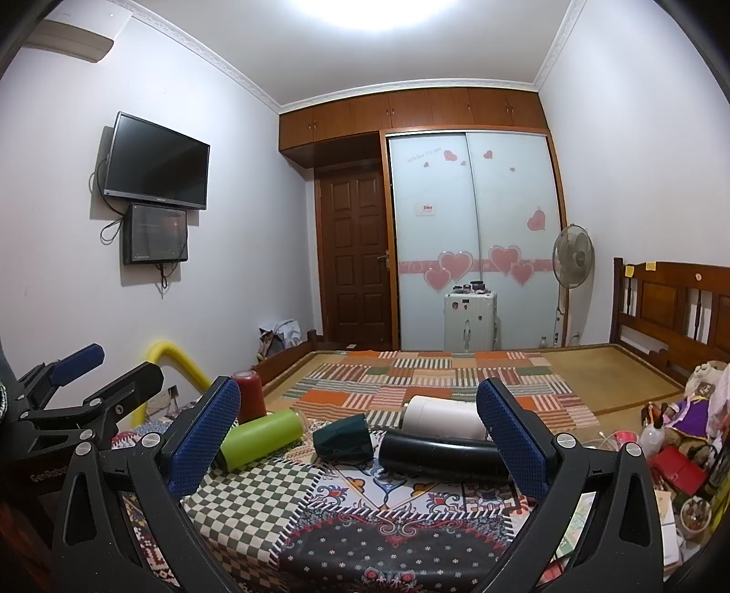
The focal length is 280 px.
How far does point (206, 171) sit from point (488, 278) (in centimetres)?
218.7

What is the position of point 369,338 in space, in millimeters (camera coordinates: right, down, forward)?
(138, 395, 3060)

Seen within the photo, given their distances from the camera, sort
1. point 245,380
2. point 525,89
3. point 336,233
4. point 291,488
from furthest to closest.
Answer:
1. point 336,233
2. point 525,89
3. point 245,380
4. point 291,488

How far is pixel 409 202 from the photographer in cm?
222.4

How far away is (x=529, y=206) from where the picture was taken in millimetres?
1915

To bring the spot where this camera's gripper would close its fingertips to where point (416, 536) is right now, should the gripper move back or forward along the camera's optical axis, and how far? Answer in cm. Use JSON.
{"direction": "forward", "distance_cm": 10.1}

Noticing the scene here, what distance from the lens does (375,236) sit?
2906mm

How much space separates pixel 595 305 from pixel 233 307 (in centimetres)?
256.5

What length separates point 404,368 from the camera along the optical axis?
129.8 cm

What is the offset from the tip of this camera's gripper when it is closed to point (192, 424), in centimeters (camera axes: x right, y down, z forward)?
(-5.5, 0.4, -5.4)

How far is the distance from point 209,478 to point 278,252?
2.31m

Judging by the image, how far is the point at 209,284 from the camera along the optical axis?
1.61 metres

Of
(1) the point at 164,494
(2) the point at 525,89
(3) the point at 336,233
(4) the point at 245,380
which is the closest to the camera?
(1) the point at 164,494

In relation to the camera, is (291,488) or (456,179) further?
(456,179)

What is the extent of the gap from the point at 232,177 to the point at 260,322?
1153 millimetres

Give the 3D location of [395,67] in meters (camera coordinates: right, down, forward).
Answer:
(0.324, -1.969, 1.738)

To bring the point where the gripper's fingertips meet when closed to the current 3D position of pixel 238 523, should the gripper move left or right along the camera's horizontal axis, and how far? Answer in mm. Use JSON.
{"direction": "left", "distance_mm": 147}

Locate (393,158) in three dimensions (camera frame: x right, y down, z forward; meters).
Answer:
(0.322, -1.243, 2.204)

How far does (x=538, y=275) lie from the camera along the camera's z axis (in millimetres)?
1967

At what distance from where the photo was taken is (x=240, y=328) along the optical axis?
6.295 feet

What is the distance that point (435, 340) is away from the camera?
2293 mm

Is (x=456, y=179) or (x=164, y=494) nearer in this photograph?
(x=164, y=494)

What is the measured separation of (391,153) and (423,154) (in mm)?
275

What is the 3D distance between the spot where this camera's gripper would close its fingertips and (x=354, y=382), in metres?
1.09

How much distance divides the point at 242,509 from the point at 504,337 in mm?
2295

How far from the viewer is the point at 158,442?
2.46 inches

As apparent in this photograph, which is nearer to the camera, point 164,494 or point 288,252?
point 164,494
